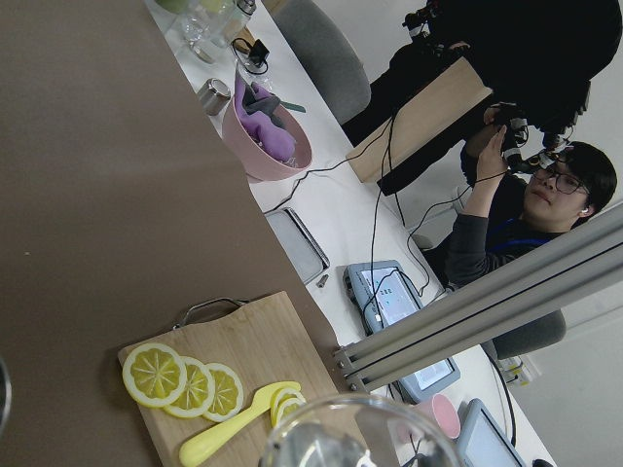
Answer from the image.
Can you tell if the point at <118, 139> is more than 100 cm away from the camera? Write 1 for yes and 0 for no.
0
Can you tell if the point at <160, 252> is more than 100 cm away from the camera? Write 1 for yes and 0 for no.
0
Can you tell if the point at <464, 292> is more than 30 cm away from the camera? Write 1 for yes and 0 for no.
1
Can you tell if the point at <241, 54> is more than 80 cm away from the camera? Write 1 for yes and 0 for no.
1
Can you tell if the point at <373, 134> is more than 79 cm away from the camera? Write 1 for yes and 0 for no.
1
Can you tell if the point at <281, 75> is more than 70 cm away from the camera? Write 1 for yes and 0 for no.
1
